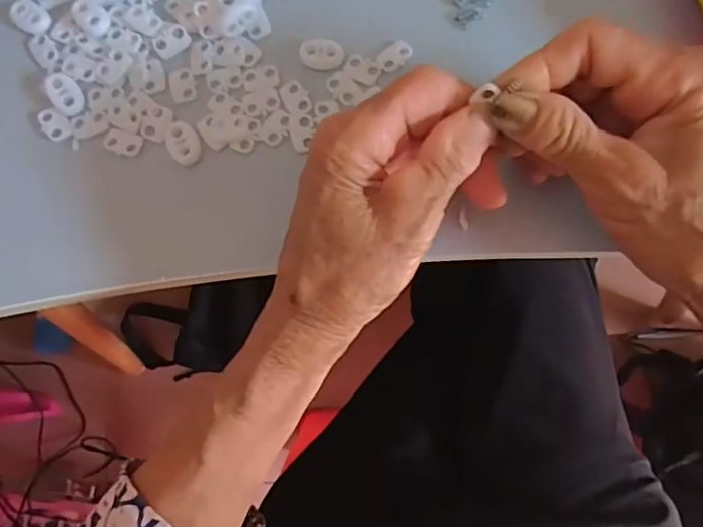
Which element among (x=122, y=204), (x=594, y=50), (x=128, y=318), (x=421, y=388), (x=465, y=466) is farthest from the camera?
(x=128, y=318)

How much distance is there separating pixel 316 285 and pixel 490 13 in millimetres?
173

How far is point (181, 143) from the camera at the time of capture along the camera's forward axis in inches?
10.91

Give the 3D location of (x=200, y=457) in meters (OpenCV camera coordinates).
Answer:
(-0.063, 0.081, 0.236)

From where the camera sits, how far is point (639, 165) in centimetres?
19.9

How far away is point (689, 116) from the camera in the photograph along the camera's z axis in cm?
19.8

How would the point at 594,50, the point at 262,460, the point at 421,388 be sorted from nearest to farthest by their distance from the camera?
the point at 594,50
the point at 262,460
the point at 421,388

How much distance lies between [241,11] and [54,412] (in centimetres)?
89.6

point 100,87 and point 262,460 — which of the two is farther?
point 100,87

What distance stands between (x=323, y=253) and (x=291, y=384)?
0.202 ft

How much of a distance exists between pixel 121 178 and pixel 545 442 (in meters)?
0.31

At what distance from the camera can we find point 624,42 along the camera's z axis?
20.2cm

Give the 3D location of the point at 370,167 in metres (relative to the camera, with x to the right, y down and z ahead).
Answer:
(0.007, -0.036, 0.212)

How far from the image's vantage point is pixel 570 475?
363 millimetres

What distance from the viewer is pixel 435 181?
20.7 centimetres

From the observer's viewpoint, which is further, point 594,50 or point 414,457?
point 414,457

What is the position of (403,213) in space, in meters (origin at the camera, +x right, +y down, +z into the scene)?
(0.019, -0.018, 0.203)

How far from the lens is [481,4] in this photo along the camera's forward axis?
0.935 feet

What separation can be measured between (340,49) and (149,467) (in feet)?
0.71

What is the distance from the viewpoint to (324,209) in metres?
0.21

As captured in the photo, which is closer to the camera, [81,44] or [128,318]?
[81,44]

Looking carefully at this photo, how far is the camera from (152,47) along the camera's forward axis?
29.1 centimetres
